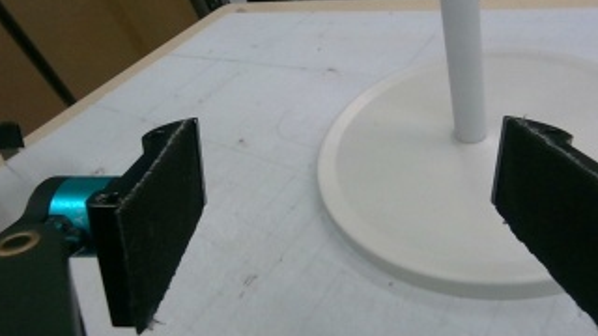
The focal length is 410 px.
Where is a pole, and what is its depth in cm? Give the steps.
Position in the image: (462, 23)
Edges: (444, 24), (479, 21)
Size in the image = √((479 − 444)² + (24 − 21)²) = 35 px
Real size ≈ 1.8 cm
Distance from the camera = focal length × real size / size in the image = 410 × 1.8 / 35 = 21.1 cm
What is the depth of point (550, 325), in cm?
17.6
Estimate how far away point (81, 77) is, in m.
1.771
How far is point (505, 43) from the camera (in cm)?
35.3
